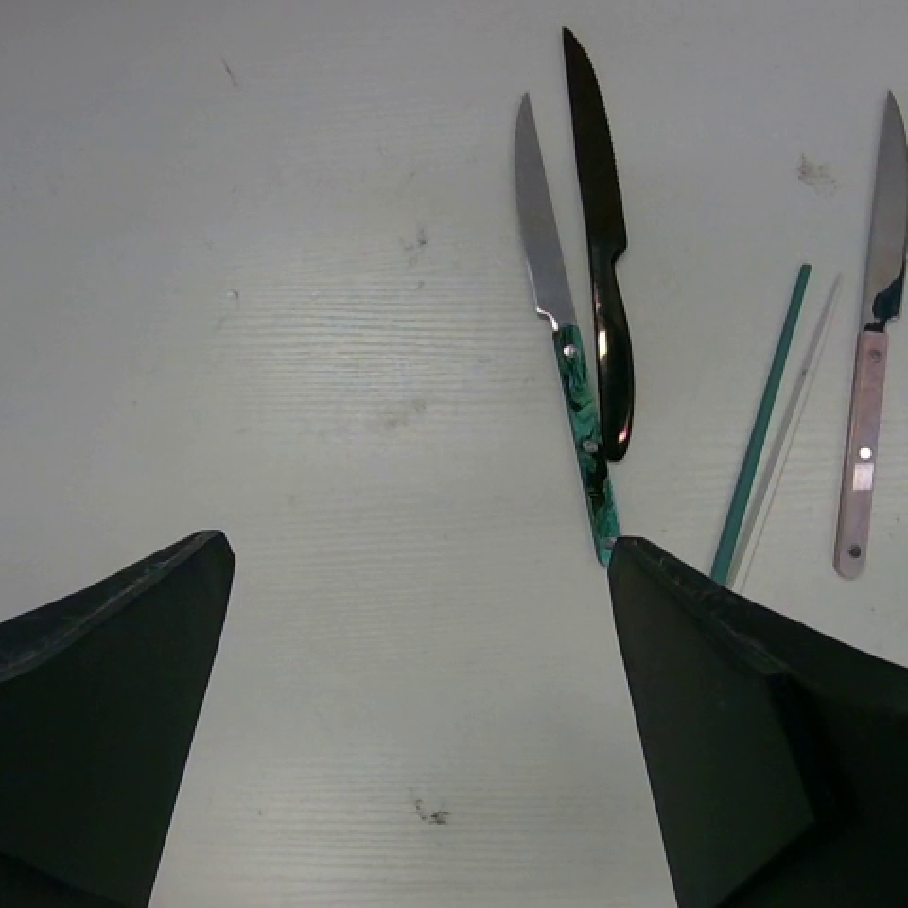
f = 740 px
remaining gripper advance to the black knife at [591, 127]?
27.2 centimeters.
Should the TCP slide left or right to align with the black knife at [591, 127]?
Right.
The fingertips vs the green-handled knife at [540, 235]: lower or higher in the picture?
Lower.
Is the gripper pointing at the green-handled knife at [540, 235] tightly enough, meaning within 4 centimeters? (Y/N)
N.
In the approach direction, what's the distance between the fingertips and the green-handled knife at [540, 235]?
23.1 centimeters.
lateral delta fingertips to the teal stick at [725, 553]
Right 13.4 centimeters.
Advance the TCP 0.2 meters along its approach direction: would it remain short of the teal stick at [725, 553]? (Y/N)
N.
